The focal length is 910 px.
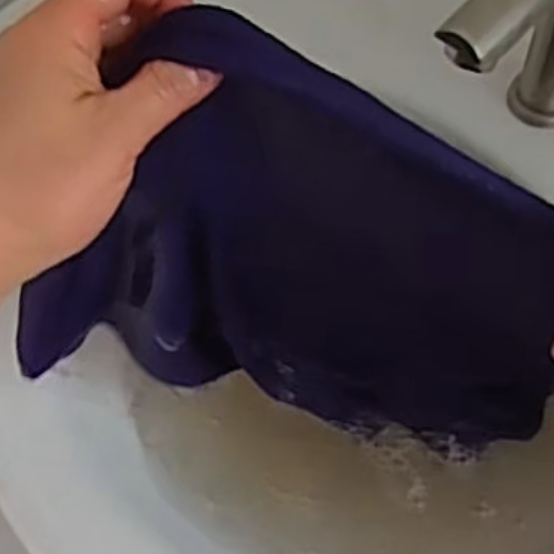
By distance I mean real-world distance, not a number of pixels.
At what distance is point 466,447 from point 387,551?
0.072m

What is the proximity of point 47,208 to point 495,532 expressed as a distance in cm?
29.8

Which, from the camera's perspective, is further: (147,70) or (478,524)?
(478,524)

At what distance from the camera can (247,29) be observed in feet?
1.030

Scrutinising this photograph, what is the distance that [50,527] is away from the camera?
1.512 feet

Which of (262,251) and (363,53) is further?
(363,53)

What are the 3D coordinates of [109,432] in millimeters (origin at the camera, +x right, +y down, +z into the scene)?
(-92, 86, 507)

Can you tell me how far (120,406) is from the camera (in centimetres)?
52.3

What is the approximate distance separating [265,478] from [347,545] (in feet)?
0.190

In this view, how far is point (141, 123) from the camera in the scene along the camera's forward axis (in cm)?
29.8

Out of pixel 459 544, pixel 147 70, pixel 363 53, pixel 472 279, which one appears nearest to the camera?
pixel 147 70

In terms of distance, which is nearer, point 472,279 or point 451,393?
point 472,279

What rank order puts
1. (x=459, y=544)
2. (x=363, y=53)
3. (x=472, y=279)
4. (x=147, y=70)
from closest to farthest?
1. (x=147, y=70)
2. (x=472, y=279)
3. (x=459, y=544)
4. (x=363, y=53)

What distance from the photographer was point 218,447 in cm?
50.7

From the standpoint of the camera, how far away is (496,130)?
54.4 centimetres

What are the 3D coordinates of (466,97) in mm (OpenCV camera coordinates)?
(113, -107, 539)

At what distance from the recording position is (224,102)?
0.327 m

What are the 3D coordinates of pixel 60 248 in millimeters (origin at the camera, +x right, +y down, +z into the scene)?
(-69, -9, 296)

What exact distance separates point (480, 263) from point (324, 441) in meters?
0.168

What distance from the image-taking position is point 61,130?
283 mm

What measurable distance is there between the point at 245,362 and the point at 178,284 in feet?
0.313

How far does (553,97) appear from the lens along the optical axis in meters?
0.512
